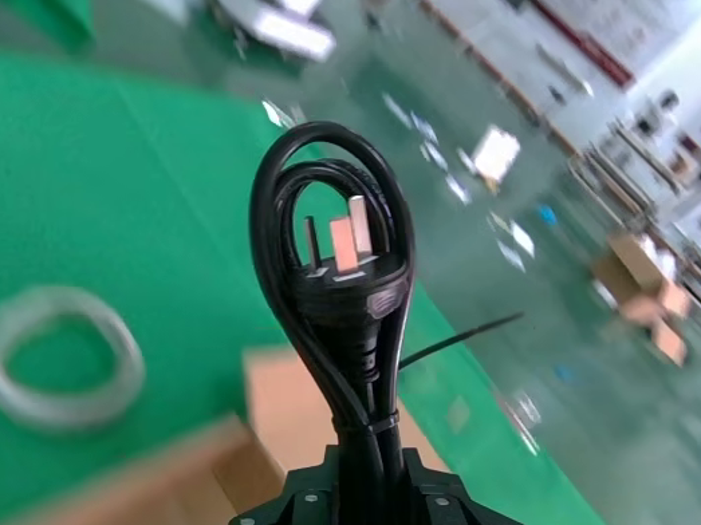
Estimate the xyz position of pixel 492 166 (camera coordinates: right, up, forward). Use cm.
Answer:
(104.1, 70.4, 387.7)

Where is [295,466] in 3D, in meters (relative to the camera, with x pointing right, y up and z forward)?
(-0.036, -0.135, 0.343)

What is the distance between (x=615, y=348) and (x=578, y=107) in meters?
4.149

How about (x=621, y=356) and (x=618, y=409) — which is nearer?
(x=618, y=409)

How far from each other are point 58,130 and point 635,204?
6.735 meters

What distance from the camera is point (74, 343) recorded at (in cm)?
35.2

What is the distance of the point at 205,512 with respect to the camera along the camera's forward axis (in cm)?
33.3

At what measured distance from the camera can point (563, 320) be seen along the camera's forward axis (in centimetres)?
343.3

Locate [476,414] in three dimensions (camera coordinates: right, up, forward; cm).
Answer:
(14.4, -17.4, 60.0)

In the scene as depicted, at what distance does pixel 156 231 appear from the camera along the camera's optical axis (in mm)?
473

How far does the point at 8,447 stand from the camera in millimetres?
288

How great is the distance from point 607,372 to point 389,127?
85.06 inches

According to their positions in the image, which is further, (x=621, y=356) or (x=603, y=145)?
(x=603, y=145)

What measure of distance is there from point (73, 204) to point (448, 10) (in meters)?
7.616

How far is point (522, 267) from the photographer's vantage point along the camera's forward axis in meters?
3.564

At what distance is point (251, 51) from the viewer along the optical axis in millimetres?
2900

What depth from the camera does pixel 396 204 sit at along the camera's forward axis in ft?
0.439

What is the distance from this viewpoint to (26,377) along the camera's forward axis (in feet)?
1.043

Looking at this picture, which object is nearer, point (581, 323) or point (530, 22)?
point (581, 323)

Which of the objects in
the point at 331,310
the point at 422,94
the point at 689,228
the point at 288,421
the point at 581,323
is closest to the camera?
the point at 331,310

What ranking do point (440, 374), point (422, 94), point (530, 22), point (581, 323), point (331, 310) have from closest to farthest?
point (331, 310) → point (440, 374) → point (581, 323) → point (422, 94) → point (530, 22)

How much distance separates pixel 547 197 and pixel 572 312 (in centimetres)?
193.4

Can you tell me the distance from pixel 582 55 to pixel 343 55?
3962 millimetres
